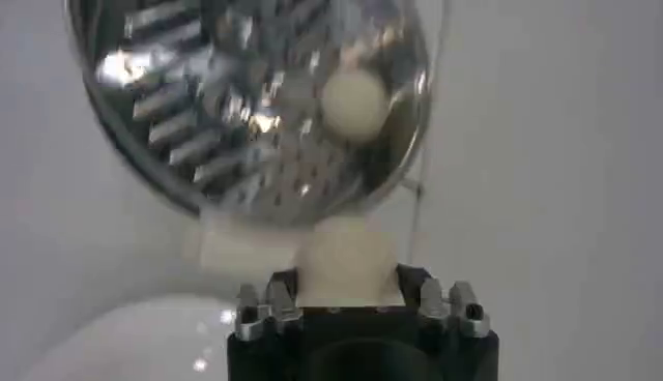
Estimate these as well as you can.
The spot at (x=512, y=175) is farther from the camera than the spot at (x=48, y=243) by 25.7 centimetres.
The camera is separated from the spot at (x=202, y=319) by 40.3 centimetres.
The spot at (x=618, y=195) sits 69.6 centimetres from the camera.
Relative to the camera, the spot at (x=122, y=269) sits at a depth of 38.9 centimetres.
